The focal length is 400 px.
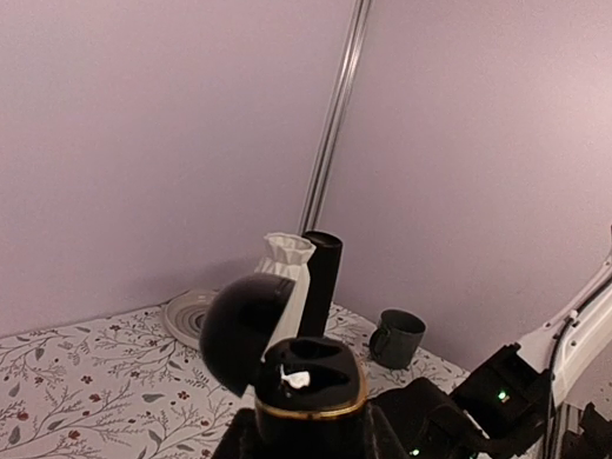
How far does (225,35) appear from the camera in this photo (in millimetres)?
643

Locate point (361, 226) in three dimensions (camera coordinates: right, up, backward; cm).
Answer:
(13.3, 0.7, -95.3)

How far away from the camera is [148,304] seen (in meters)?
0.723

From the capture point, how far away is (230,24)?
0.641 meters

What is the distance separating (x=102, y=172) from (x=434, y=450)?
0.568 m

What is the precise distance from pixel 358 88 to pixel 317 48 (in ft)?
0.489

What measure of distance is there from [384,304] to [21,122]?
2.685 ft

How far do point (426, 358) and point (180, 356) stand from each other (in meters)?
0.489

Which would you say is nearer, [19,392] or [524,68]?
[19,392]

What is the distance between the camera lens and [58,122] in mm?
477

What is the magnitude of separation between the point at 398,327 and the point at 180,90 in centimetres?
59.6

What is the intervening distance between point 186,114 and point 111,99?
146mm

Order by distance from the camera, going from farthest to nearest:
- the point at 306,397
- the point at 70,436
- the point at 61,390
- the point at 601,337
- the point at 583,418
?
the point at 583,418 → the point at 61,390 → the point at 70,436 → the point at 601,337 → the point at 306,397

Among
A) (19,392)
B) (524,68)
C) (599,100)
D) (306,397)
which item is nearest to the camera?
(306,397)

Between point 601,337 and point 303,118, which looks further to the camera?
point 303,118

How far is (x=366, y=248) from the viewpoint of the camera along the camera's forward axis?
94.9 cm

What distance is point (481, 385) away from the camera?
1.025 feet

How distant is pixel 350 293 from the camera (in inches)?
38.85

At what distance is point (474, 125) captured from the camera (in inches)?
30.25

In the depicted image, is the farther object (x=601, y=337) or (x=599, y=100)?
(x=599, y=100)

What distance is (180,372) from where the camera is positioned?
569 millimetres

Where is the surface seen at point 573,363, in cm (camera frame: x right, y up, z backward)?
(22.9, -11.6, -27.9)

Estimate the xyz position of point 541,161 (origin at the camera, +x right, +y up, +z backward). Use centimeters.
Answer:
(46.5, 13.1, -69.1)
